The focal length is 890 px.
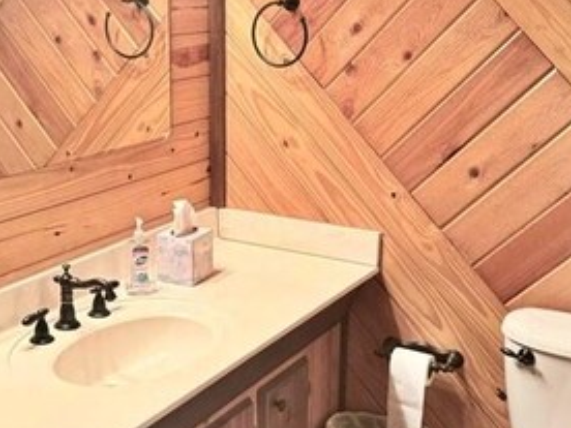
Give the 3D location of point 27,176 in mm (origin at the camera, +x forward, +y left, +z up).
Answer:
(2112, 625, 90)

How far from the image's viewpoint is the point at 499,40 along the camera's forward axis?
90.1 inches

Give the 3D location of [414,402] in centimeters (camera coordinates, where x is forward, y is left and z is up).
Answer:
(246, -35, -51)

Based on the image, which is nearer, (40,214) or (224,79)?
(40,214)

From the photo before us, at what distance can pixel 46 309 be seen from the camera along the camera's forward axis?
2158 millimetres

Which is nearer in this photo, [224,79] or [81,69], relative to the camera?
[81,69]

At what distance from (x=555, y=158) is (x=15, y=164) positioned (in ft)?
4.41

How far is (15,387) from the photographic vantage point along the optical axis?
5.87 feet

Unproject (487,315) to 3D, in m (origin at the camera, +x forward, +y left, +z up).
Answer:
(2.47, -0.55, -0.28)

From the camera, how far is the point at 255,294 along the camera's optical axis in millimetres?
2352

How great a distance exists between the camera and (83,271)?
2286mm

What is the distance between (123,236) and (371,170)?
2.38 feet

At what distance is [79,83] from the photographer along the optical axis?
7.38ft

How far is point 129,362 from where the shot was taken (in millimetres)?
2201

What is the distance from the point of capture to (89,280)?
225 centimetres

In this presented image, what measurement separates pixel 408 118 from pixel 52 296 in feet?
3.49

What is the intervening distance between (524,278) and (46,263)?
1.25 metres

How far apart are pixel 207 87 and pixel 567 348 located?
1265mm

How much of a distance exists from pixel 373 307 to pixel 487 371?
36 centimetres

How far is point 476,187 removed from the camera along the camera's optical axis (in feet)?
7.92
